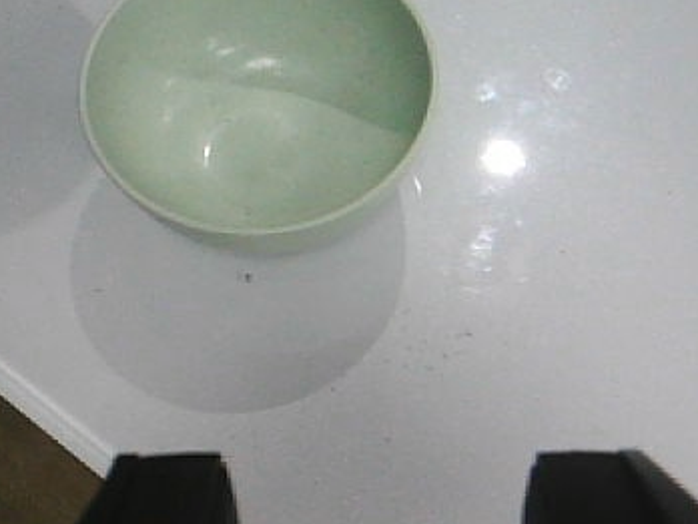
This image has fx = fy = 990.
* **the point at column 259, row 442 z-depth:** 14.7 inches
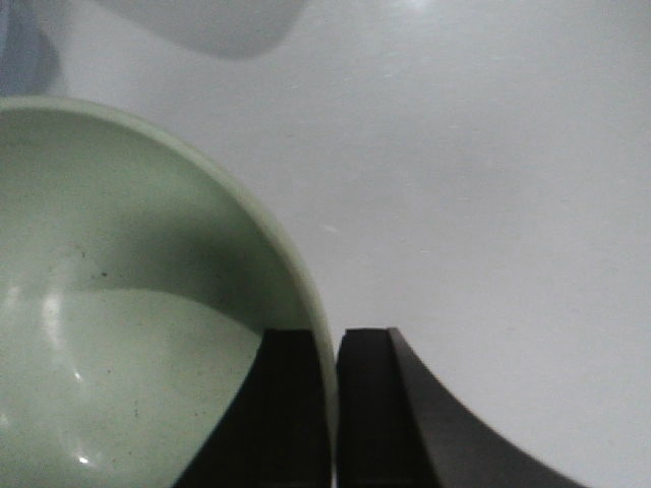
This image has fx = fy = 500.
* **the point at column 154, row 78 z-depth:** 12.0 inches
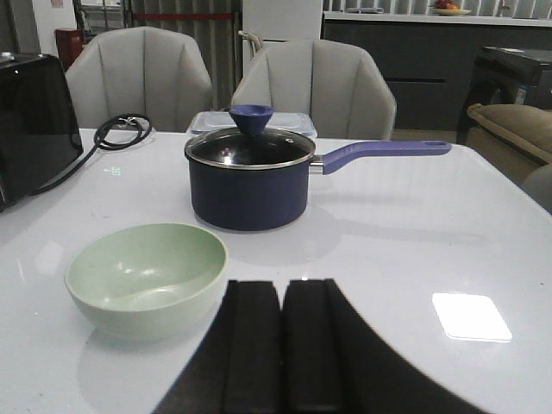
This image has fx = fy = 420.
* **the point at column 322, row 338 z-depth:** 3.6 inches
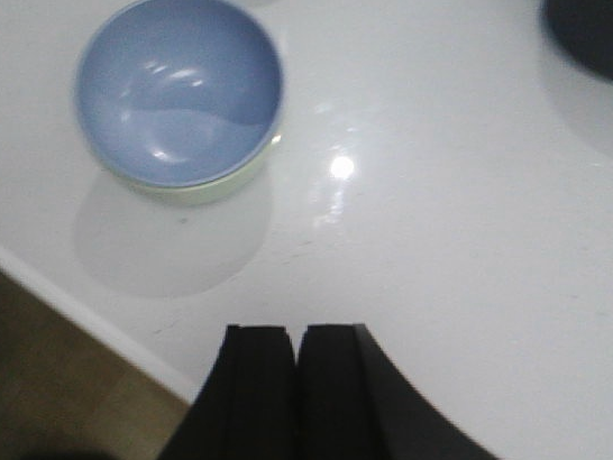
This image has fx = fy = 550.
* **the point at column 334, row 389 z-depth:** 3.8 inches
